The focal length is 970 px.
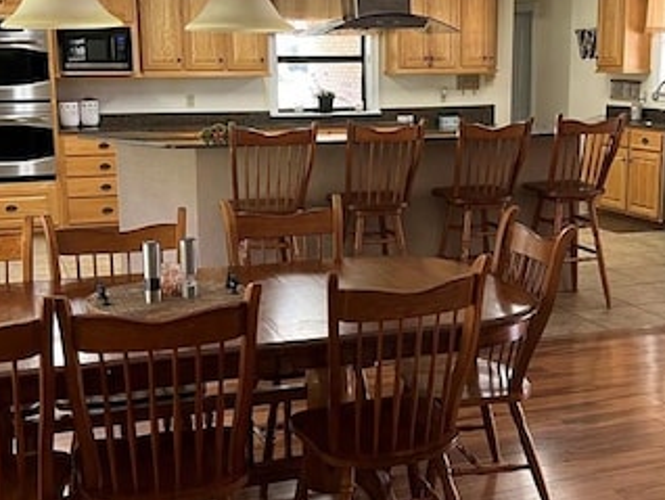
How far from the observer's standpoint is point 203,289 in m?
3.06

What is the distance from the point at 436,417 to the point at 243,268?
3.16 ft

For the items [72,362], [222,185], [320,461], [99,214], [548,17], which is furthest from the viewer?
[548,17]

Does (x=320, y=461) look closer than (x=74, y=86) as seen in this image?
Yes

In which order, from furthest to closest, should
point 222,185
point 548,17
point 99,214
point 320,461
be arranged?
1. point 548,17
2. point 99,214
3. point 222,185
4. point 320,461

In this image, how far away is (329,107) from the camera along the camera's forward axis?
8731 mm

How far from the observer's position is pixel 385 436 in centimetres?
266

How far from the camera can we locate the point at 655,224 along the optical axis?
8.20m

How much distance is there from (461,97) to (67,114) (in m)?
3.62

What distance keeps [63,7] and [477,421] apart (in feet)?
7.26

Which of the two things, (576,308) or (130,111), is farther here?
(130,111)

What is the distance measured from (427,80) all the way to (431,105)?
24 cm

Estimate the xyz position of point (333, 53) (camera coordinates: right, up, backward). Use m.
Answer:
(0.01, 1.78, -8.75)

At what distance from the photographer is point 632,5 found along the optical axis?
846 cm

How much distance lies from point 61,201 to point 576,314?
436 centimetres

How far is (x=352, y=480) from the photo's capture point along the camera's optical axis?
267 cm

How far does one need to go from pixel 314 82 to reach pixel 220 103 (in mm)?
881

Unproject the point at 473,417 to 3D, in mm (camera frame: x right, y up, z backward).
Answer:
(586, -692, -3990)

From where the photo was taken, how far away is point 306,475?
2977 millimetres

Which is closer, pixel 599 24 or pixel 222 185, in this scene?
pixel 222 185

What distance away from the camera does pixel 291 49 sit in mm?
8644

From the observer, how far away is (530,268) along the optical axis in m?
3.35

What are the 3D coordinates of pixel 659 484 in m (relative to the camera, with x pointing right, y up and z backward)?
(1.14, -0.82, -3.34)
